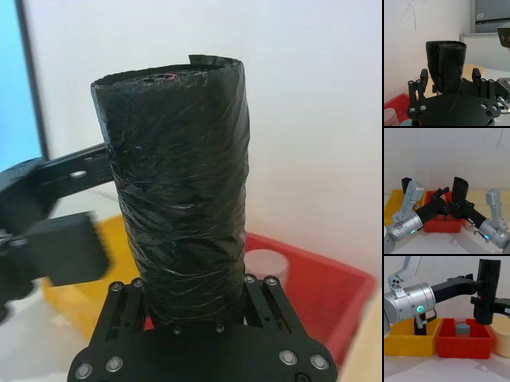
Query: what depth is the garbage bag at [176, 160] at
Answer in a sentence.
Result: The camera is 8.7 centimeters from the garbage bag at [176, 160].
Query: need distance pixel [44, 22] to the garbage bag at [176, 160]
Tell me briefly.
Result: Just about 83.5 centimeters.
Query: Guess how far pixel [198, 301] is from the lens. Answer in a sentence.
Result: That's 11.5 centimeters.
Query: Is the distance from the camera to pixel [309, 267] greater than the distance to pixel [305, 219]?
Result: no
Query: I'd like the distance from the camera to pixel [153, 368]. Tell me briefly.
Result: Roughly 9.9 centimeters.
Query: Depth estimate for pixel [105, 231], please. Tell me briefly.
Result: 47.6 centimeters or so.
